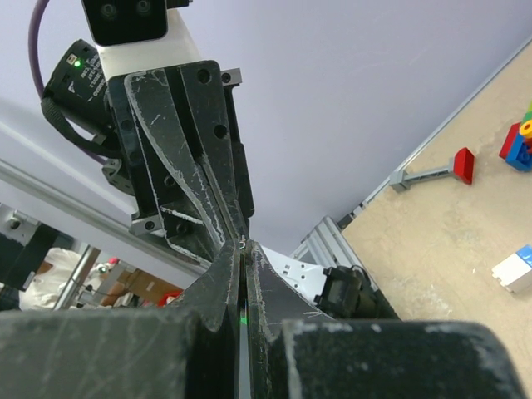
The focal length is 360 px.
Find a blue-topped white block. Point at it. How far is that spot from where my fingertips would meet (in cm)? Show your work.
Where the fingertips would meet: at (242, 268), depth ≈ 14.8 cm
Blue-topped white block: at (520, 270), depth ≈ 48.8 cm
Ahead = object depth - fingertip depth = 48.8 - 14.8 = 34.0 cm
Right of the fingertips ≈ 37.6 cm
Down from the fingertips ≈ 6.4 cm
Total distance = √(ahead² + right² + down²) = √(34.0² + 37.6² + 6.4²) = 51.1 cm
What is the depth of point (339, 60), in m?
0.73
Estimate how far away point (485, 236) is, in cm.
58.3
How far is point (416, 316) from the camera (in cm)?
60.7
